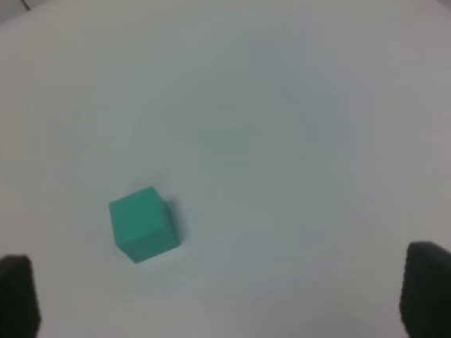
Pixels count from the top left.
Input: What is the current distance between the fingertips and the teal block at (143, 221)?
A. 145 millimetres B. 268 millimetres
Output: B. 268 millimetres
